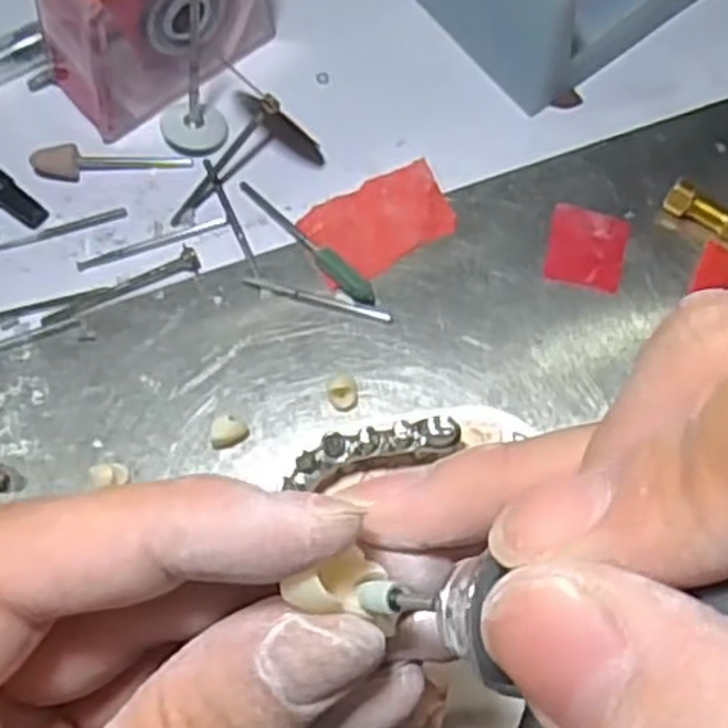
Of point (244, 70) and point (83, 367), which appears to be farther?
point (244, 70)

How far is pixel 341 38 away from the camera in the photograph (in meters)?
0.291

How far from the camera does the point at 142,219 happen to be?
27.2 cm

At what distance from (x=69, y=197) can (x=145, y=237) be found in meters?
0.027

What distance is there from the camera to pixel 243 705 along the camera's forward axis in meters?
0.128

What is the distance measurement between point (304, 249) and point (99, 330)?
2.44 inches

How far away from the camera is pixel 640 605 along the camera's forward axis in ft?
0.275

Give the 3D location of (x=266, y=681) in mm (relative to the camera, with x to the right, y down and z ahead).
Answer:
(-14, 46, 129)

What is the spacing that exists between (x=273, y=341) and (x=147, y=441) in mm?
44

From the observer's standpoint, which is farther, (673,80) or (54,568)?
(673,80)

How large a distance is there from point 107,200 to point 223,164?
0.118 feet

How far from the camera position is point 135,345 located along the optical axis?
0.256 m

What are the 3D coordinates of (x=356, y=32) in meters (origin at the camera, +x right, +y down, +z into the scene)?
(-0.002, -0.106, 0.293)

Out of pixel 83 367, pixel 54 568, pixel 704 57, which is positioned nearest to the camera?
pixel 54 568

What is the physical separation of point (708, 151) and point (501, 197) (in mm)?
66

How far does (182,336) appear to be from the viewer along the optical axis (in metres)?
0.257

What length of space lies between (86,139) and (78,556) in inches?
7.44

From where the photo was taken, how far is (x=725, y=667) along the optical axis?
3.07 inches

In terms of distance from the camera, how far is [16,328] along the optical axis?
0.851 ft

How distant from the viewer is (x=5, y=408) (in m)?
0.251

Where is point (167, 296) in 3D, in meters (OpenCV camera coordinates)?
(-0.055, -0.019, 0.261)

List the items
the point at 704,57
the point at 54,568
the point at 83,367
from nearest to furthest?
the point at 54,568
the point at 83,367
the point at 704,57

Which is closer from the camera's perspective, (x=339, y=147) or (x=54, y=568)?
(x=54, y=568)
